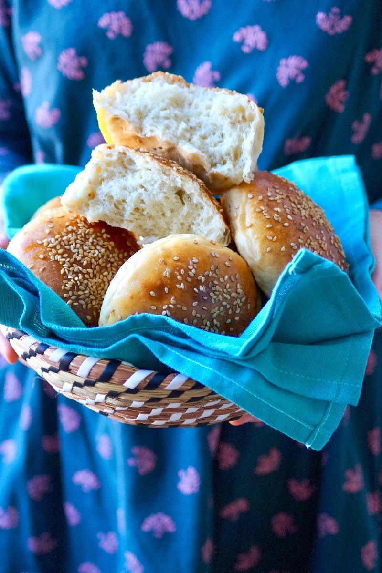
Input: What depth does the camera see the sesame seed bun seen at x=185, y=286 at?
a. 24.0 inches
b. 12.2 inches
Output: b.
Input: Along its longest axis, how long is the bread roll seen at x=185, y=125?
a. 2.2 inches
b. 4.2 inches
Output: b.
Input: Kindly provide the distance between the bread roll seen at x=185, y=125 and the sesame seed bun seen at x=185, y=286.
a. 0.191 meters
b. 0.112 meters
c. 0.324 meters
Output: b.
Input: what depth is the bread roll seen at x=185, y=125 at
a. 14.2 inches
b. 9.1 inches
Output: a.
